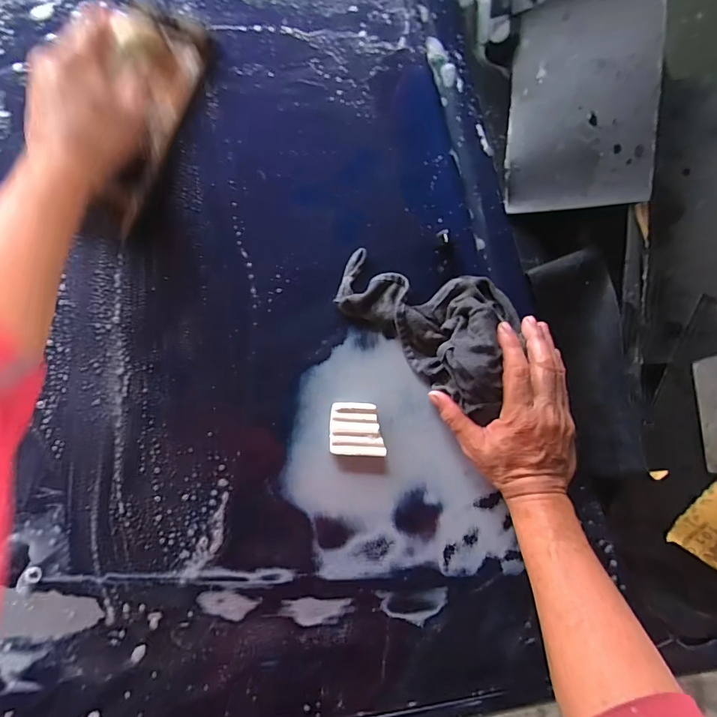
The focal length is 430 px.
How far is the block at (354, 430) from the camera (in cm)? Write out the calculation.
Endpoints: (328, 447), (386, 447)
Physical size ≈ 5.6 cm
Apparent size = 386 − 328 = 58 px
Distance from the camera = focal length × physical size / apparent size = 430 × 5.6 / 58 = 41.5 cm
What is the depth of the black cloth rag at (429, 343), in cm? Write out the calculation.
Endpoints: (344, 268), (501, 402)
Physical size ≈ 19.9 cm
Apparent size = √((501 − 344)² + (402 − 268)²) = 206 px
Distance from the camera = focal length × physical size / apparent size = 430 × 19.9 / 206 = 41.5 cm
